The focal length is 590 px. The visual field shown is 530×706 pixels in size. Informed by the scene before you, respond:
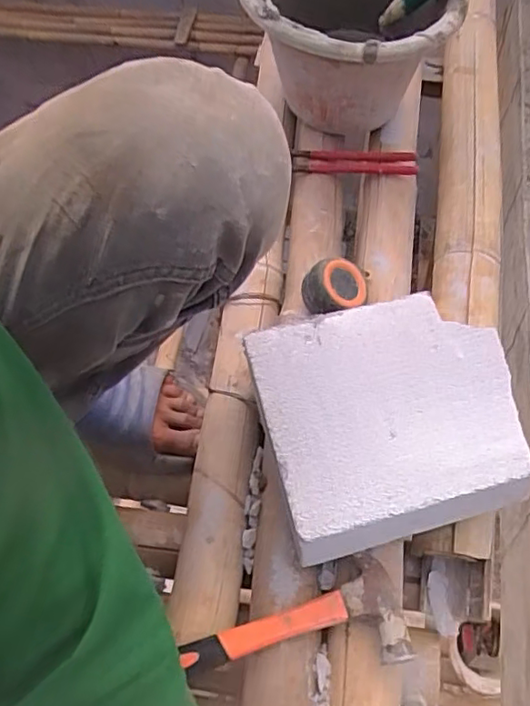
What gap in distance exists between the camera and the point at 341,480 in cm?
45.8

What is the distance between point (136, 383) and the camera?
2.150 feet

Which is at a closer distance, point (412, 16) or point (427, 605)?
point (427, 605)

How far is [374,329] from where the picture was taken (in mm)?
537

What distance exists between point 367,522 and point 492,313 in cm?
30.5

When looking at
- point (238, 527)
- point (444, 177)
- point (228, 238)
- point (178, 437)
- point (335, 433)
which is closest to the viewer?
point (228, 238)

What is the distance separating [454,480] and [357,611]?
13.5 cm

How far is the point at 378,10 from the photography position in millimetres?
695

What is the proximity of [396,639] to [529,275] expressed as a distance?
3.798 ft

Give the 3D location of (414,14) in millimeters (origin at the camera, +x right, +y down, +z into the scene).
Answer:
(176, -398, 671)

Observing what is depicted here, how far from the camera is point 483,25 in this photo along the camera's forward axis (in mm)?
828

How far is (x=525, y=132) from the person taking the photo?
1.598 m

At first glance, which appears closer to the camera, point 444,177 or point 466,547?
point 466,547

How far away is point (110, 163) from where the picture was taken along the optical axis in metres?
0.273

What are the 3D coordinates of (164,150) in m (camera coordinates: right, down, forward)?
(-0.044, -0.091, 0.267)

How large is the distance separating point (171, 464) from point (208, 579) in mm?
152

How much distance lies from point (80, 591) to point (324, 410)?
0.835ft

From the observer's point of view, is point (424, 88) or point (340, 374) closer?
point (340, 374)

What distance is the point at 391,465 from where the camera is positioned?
18.17 inches

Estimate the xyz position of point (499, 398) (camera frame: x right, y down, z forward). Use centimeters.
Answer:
(20.1, 3.9, 48.7)

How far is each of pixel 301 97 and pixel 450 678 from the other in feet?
5.965

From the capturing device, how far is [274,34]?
621mm

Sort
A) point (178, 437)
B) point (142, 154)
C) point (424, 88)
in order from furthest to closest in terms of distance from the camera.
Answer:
point (424, 88) > point (178, 437) > point (142, 154)
